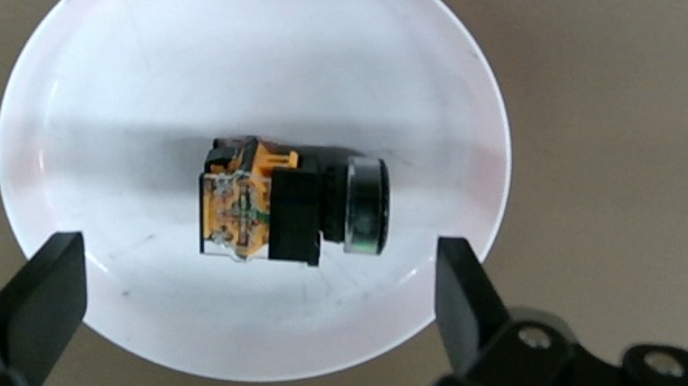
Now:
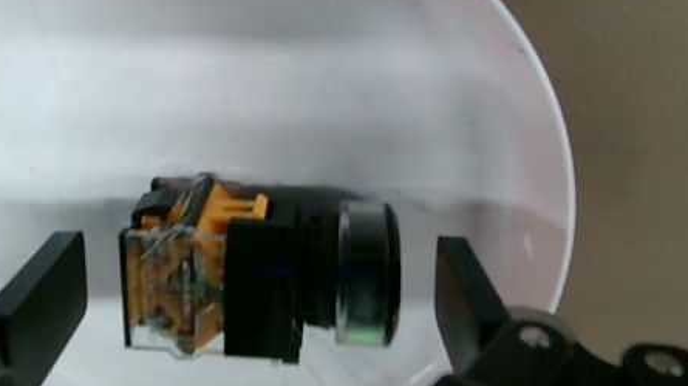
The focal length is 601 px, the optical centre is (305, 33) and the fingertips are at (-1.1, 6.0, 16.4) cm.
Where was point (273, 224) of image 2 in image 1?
[302, 171]
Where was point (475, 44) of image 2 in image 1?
[444, 48]
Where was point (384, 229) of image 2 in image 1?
[378, 176]
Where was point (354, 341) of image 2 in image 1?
[356, 251]
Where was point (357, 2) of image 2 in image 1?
[363, 18]
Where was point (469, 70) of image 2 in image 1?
[439, 64]
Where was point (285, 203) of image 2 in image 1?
[309, 157]
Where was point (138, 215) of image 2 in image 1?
[208, 164]
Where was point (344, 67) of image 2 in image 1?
[352, 62]
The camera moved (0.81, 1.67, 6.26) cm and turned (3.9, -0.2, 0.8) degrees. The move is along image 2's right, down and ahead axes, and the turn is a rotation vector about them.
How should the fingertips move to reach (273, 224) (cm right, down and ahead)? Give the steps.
In image 1: (302, 171)
Lens distortion: small
With the camera's turn undone = (302, 171) rotated by (-3.9, 0.2, -0.8) degrees = (306, 215)
Disparity in x = 306 - 273 = 33 px
Pixels from centre = 306 - 305 = 1 px
Depth = (focal length * move right - pixels from centre * move ahead) / disparity = (601 * 0.81 - 1 * 6.26) / 33 = (486.81 - 6.26) / 33 = 480.55 / 33 = 14.6 cm
Right of the camera = (x - centre x) * depth / focal length = (273 - 305) * 14.6 / 601 = -0.8 cm
Down from the camera = (y - centre y) * depth / focal length = (224 - 33) * 14.6 / 601 = 4.6 cm
Offset = (right, down, depth) - fingertips = (-0.8, 4.6, 14.6) - (-1.1, 6.0, 16.4) = (0.3, -1.4, -1.8) cm
Is that point where the fingertips would close? maybe
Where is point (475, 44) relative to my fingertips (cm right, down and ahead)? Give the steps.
In image 1: (444, 48)
Lens distortion: small
With the camera's turn undone = (444, 48) rotated by (-3.9, 0.2, -0.8) degrees = (447, 87)
Disparity in y = 87 - 44 = 43 px
Pixels from centre = 87 - 33 = 54 px
Depth = (focal length * move down - pixels from centre * move ahead) / disparity = (601 * 1.67 - 54 * 6.26) / 43 = (1003.67 - 338.04) / 43 = 665.63 / 43 = 15.5 cm
Right of the camera = (x - centre x) * depth / focal length = (475 - 305) * 15.5 / 601 = 4.4 cm
Down from the camera = (y - centre y) * depth / focal length = (44 - 33) * 15.5 / 601 = 0.3 cm
Offset = (right, down, depth) - fingertips = (4.4, 0.3, 15.5) - (-1.1, 6.0, 16.4) = (5.5, -5.7, -0.9) cm
Is that point where the fingertips would close? no
